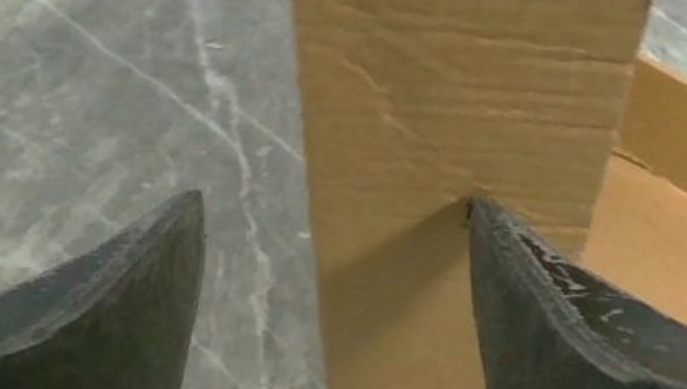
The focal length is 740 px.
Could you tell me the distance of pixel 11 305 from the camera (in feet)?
0.304

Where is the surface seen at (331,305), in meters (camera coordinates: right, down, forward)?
(-0.003, 0.025, 0.174)

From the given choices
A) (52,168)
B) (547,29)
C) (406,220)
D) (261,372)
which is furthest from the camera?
(52,168)

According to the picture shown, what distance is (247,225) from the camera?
0.341m

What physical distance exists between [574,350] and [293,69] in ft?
1.192

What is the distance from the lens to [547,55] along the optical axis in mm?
124

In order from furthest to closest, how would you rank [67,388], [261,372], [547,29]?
1. [261,372]
2. [547,29]
3. [67,388]

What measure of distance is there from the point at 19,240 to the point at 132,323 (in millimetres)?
226

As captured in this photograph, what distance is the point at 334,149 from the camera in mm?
140

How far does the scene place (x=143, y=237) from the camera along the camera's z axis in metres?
0.118

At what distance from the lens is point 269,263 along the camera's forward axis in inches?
13.03

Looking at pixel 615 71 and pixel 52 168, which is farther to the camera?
pixel 52 168

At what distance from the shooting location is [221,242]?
1.086ft

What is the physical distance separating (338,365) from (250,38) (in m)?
0.282

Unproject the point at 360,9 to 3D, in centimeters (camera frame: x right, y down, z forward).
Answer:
(0.3, -3.0, 11.9)

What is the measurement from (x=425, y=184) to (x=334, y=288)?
0.123ft

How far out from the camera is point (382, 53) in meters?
0.125

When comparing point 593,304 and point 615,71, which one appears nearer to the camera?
point 593,304

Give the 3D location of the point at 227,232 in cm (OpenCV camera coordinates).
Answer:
(-5.2, 1.6, 33.5)

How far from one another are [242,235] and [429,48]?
0.225 metres

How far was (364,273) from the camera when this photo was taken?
0.542 ft

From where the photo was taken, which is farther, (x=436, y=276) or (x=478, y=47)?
(x=436, y=276)

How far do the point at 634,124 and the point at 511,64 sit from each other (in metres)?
0.306
